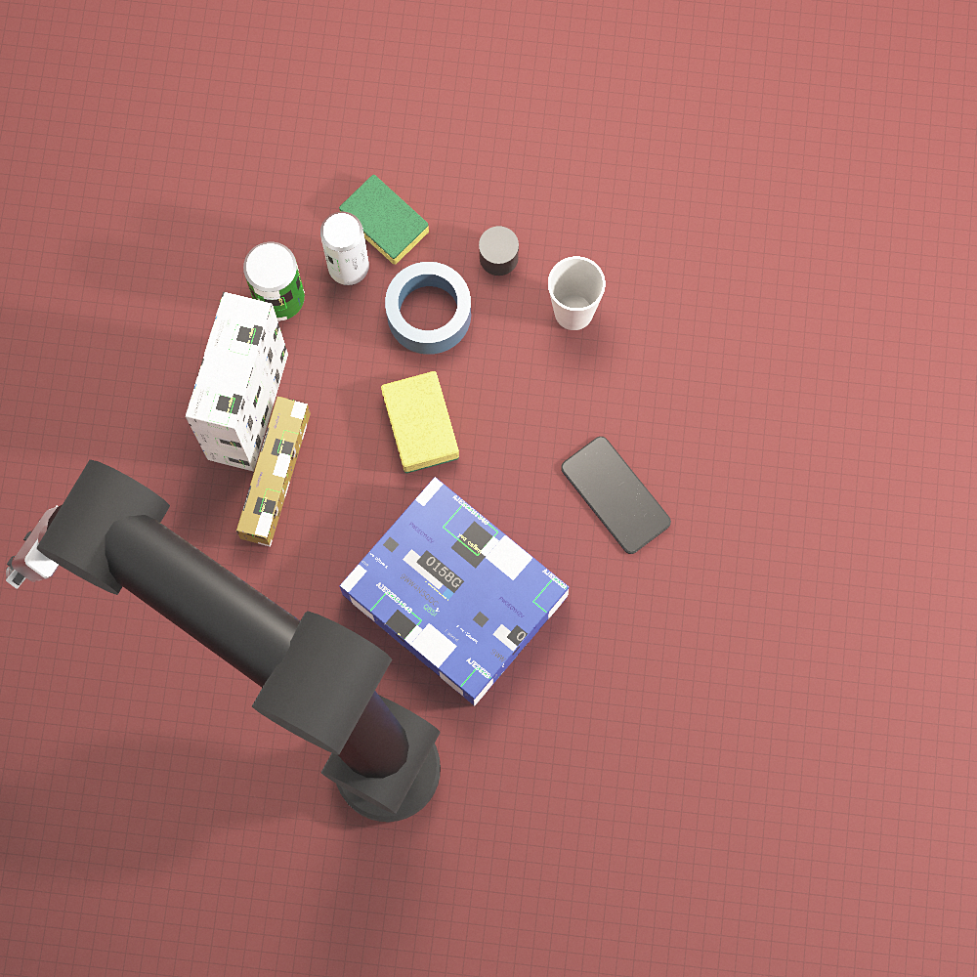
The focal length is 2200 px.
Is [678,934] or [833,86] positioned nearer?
[678,934]

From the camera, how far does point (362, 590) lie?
8.827ft

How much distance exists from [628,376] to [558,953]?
0.729 meters

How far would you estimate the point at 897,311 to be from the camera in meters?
2.839

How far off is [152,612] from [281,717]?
0.680 metres

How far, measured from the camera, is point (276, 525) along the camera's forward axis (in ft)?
9.084

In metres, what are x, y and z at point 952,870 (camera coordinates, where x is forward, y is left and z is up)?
(2.667, -0.562, -0.463)

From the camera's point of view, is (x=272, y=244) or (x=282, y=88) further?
(x=282, y=88)

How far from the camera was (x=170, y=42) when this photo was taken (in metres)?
2.936

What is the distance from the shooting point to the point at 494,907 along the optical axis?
2660 mm

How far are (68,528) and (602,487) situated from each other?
774 millimetres

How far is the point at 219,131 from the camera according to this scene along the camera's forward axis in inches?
114.38

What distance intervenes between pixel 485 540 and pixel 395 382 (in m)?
0.241

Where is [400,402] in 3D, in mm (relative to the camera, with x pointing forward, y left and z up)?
(2776, 111, 109)

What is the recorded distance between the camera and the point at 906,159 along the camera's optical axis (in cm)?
288.9

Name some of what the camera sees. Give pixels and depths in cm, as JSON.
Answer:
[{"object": "can", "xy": [345, 248], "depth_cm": 272.4}, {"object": "cup", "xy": [575, 291], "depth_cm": 283.3}]

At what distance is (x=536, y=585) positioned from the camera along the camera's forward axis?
2691 mm
